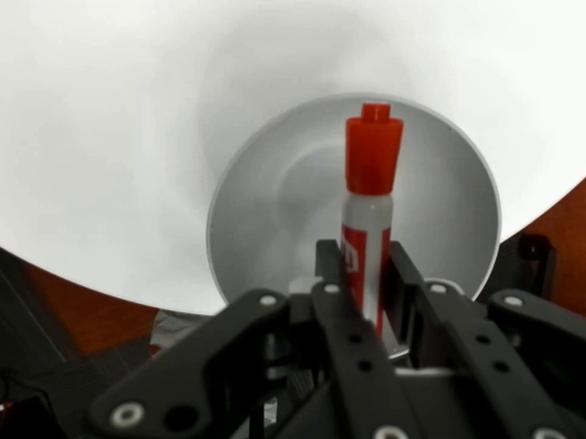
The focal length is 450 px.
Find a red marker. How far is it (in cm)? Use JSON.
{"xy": [374, 130], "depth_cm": 14.3}
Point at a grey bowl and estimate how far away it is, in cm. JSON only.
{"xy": [282, 186], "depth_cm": 31.2}
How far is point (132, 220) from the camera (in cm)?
32.1
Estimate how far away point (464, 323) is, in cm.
10.4
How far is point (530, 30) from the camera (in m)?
0.294
